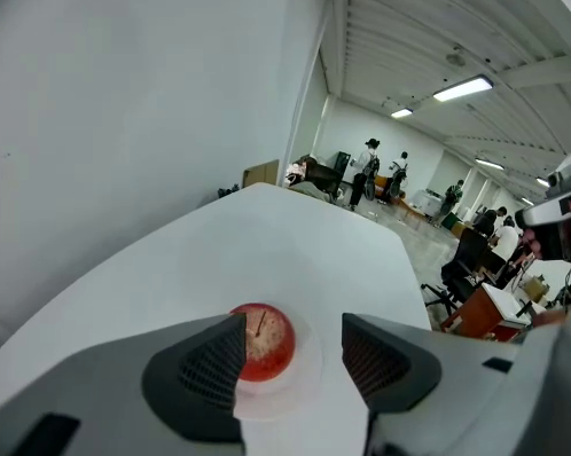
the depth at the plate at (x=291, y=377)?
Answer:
16.6 cm
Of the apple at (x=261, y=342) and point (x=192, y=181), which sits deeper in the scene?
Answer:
point (x=192, y=181)
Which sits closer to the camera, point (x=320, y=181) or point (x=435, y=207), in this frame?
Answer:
point (x=320, y=181)
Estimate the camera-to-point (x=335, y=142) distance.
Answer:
515.9 cm
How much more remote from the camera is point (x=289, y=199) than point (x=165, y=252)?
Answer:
32.3 cm
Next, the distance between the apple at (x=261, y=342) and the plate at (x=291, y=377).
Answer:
8.6 cm
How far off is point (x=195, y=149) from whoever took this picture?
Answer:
52.8 cm
